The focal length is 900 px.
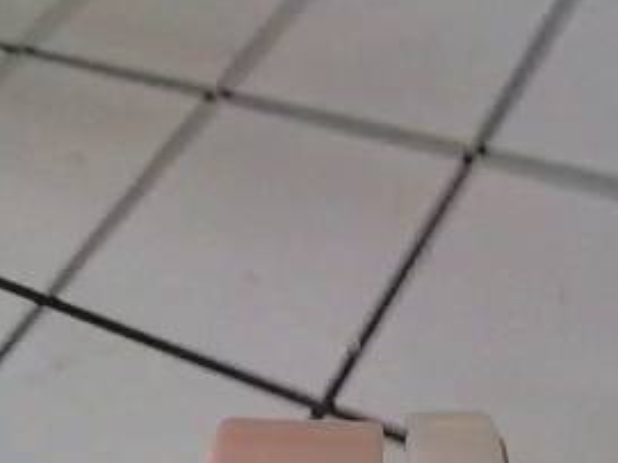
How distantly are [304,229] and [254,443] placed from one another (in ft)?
0.650

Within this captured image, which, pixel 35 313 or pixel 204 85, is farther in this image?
pixel 204 85

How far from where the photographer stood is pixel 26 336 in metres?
0.271

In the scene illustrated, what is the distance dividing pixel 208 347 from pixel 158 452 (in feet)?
0.113

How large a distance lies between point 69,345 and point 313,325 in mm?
73

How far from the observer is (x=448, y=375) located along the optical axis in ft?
0.765

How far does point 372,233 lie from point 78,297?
92 millimetres

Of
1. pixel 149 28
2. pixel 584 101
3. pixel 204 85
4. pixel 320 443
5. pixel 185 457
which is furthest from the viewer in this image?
pixel 149 28

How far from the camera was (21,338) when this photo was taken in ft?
0.890

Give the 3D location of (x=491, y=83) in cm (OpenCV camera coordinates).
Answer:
(6.1, -4.9, 30.8)

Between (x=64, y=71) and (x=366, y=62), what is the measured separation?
0.120 meters

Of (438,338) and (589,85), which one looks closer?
(438,338)

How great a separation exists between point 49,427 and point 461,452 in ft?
0.615

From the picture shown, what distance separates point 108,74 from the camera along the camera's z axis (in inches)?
13.93

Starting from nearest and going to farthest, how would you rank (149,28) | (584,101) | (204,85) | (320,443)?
1. (320,443)
2. (584,101)
3. (204,85)
4. (149,28)

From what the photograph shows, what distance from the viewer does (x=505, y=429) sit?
21.9 centimetres

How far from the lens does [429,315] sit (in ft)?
0.811

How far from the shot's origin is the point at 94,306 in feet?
0.899

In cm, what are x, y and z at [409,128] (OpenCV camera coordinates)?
(3.3, -3.3, 30.0)

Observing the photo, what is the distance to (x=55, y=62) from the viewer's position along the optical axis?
0.367 m

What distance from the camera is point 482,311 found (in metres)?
0.245

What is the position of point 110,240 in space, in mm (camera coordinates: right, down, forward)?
(-64, 3, 292)

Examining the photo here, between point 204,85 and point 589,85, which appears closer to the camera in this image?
point 589,85
